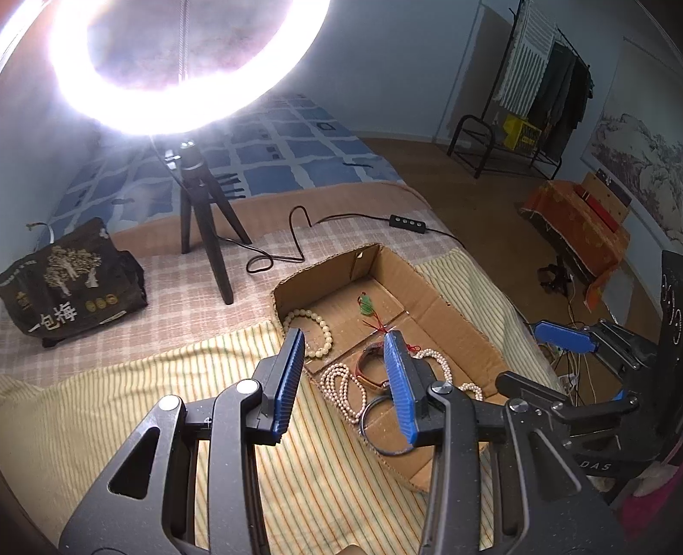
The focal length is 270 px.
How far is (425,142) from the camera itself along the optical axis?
1.85 m

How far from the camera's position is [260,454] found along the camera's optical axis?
21.6 centimetres

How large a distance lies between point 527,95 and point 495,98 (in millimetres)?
360

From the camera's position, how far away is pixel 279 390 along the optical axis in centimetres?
8.1

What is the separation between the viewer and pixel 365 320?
330mm

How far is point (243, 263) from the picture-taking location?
372mm

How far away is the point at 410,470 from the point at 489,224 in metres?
1.30

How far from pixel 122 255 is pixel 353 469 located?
13.89 inches

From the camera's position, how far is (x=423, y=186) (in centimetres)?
132.4

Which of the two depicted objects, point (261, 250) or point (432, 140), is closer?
point (261, 250)

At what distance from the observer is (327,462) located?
22.0cm

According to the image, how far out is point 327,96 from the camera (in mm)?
1332

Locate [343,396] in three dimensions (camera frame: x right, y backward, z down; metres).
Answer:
(0.002, -0.265, 0.128)

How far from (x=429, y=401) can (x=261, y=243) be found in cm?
36.8

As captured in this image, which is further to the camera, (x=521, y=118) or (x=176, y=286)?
(x=521, y=118)

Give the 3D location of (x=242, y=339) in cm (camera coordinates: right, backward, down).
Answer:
(-11.5, -28.9, 7.3)

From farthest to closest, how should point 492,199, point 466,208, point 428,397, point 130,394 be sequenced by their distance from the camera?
point 492,199
point 466,208
point 130,394
point 428,397

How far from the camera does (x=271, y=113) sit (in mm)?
870

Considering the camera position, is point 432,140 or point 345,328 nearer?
point 345,328

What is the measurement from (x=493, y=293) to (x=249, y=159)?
2.055 feet

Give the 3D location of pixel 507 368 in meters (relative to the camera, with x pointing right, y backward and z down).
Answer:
(0.191, -0.249, 0.106)

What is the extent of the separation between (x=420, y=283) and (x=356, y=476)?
0.24 m

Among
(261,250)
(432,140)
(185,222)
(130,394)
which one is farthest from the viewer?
(432,140)
